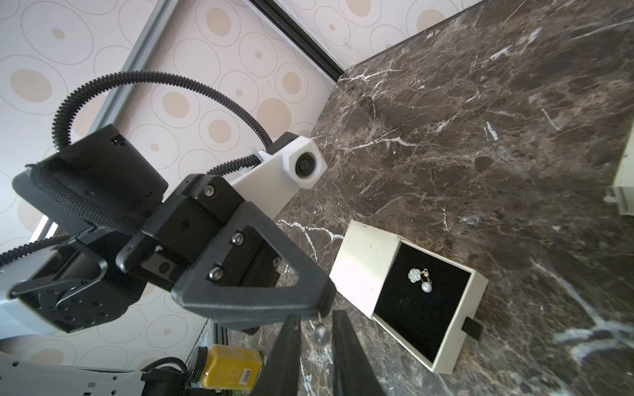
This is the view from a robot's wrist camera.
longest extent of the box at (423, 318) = 5.4 inches
